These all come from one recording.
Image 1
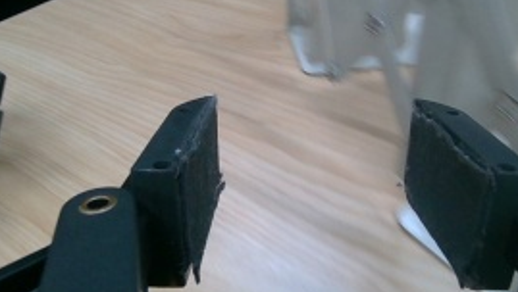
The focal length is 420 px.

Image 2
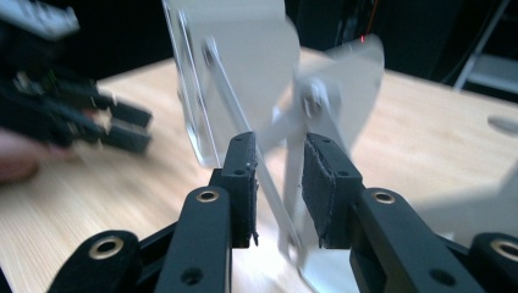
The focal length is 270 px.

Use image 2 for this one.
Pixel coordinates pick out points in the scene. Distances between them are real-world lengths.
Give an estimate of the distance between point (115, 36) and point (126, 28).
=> 58 mm
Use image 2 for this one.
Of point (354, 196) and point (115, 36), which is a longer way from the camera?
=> point (115, 36)
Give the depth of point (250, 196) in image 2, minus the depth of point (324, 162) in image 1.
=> -183 mm
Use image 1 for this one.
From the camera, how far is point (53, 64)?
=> 377 mm
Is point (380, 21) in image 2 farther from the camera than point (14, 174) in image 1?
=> yes
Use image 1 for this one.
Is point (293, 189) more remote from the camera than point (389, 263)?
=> yes
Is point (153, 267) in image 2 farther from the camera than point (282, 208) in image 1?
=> no
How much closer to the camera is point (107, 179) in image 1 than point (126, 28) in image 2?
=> 857 mm
